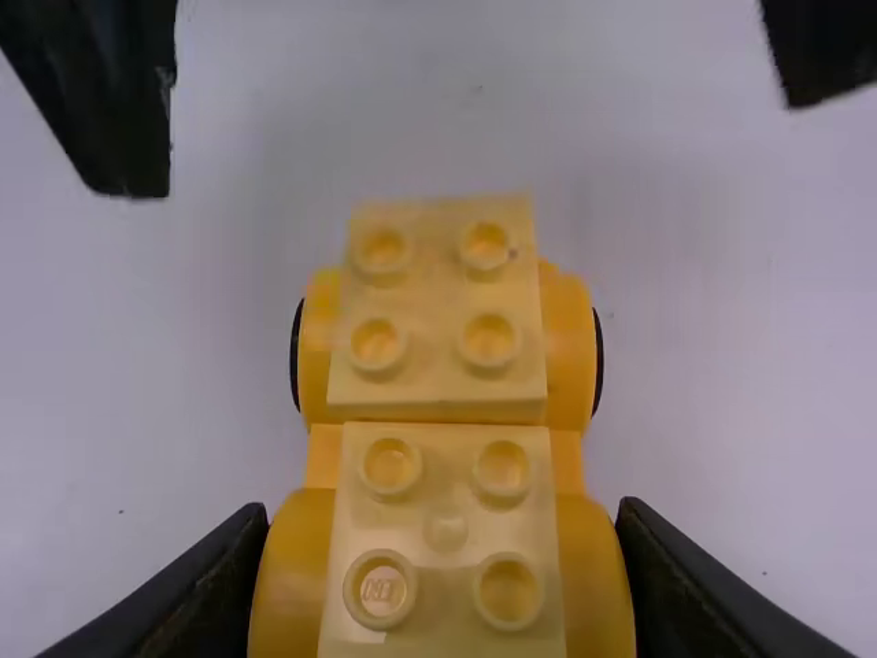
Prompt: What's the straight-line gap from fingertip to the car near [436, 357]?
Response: About 1.4 inches.

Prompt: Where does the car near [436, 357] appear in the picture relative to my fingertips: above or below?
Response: Above.

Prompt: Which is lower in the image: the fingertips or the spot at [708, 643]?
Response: The spot at [708, 643].

